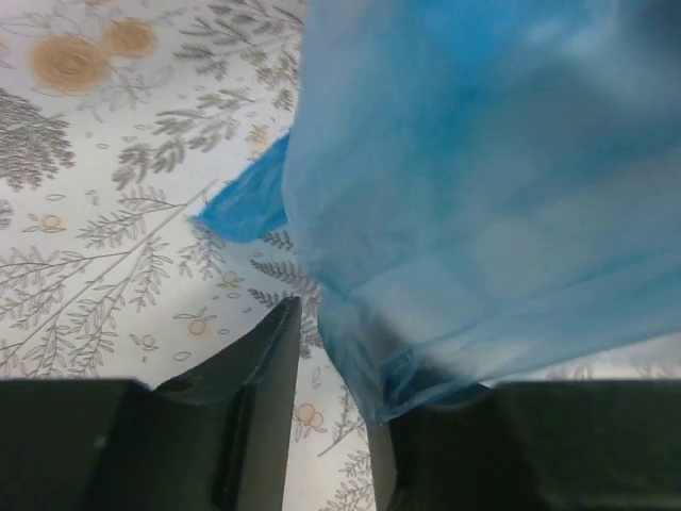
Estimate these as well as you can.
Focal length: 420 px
[INFO] camera-to-pixel x=95, y=365 distance (centimeters): 21.4
[INFO] farther from lens, pixel x=214, y=174 or pixel x=20, y=251: pixel x=214, y=174
[INFO] camera-to-pixel x=152, y=37 distance (centimeters): 27.1
[INFO] depth reading for pixel x=17, y=77 (centimeters): 23.7
[INFO] pixel x=147, y=175 z-depth (centimeters): 24.7
[INFO] Euclidean pixel x=146, y=55–pixel x=147, y=175 (centimeters): 8.4
[INFO] depth of pixel x=146, y=55 (centimeters): 26.6
[INFO] pixel x=95, y=365 ↔ pixel x=214, y=174 distance (centimeters): 12.8
